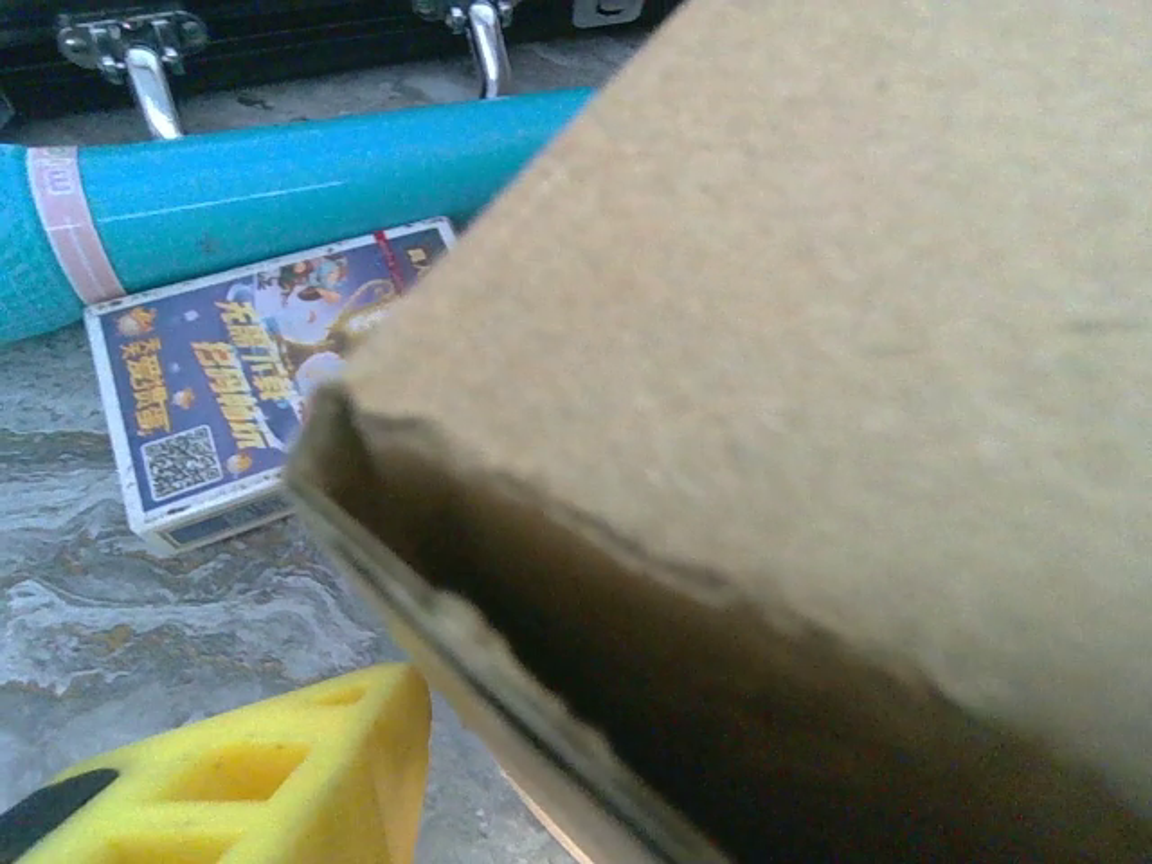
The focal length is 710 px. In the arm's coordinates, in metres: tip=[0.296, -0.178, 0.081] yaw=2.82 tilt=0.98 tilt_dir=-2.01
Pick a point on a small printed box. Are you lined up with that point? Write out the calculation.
Small printed box: pixel (209, 364)
Where the gripper would land if it went straight down: (544, 750)
Error right in the image: about -0.081 m
Error up in the image: about 0.076 m
Image right, in the arm's axes = (cos(yaw), sin(yaw)) = (cos(2.82), sin(2.82)) = (-0.949, 0.316)
Image up, in the arm's axes = (-sin(yaw), cos(yaw)) = (-0.316, -0.949)
Move = error right * image right + error up * image up = -0.081 * (-0.949, 0.316) + 0.076 * (-0.316, -0.949) = (0.053, -0.098) m
Goal = tip + move = (0.296, -0.178) + (0.053, -0.098) = (0.349, -0.276) m
Length of the move = sqrt(0.053^2 + (-0.098)^2) = 0.111 m
Lined up (within 0.02 m)? 0.111 >= 0.02, so no
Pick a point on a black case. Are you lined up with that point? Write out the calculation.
Black case: pixel (274, 40)
Where the gripper would land if it went straight down: (544, 750)
Error right in the image: about -0.089 m
Error up in the image: about 0.189 m
Image right, in the arm's axes = (cos(yaw), sin(yaw)) = (cos(2.82), sin(2.82)) = (-0.949, 0.316)
Image up, in the arm's axes = (-sin(yaw), cos(yaw)) = (-0.316, -0.949)
Move = error right * image right + error up * image up = -0.089 * (-0.949, 0.316) + 0.189 * (-0.316, -0.949) = (0.025, -0.207) m
Goal = tip + move = (0.296, -0.178) + (0.025, -0.207) = (0.321, -0.385) m
Length of the move = sqrt(0.025^2 + (-0.207)^2) = 0.209 m
Lined up (within 0.02 m)? 0.209 >= 0.02, so no
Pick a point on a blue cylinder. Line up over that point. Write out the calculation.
Blue cylinder: pixel (198, 206)
Where the gripper would land if it went straight down: (544, 750)
Error right in the image: about -0.088 m
Error up in the image: about 0.111 m
Image right, in the arm's axes = (cos(yaw), sin(yaw)) = (cos(2.82), sin(2.82)) = (-0.949, 0.316)
Image up, in the arm's axes = (-sin(yaw), cos(yaw)) = (-0.316, -0.949)
Move = error right * image right + error up * image up = -0.088 * (-0.949, 0.316) + 0.111 * (-0.316, -0.949) = (0.048, -0.133) m
Goal = tip + move = (0.296, -0.178) + (0.048, -0.133) = (0.344, -0.311) m
Length of the move = sqrt(0.048^2 + (-0.133)^2) = 0.141 m
Lined up before moving (within 0.02 m)? 0.141 >= 0.02, so no
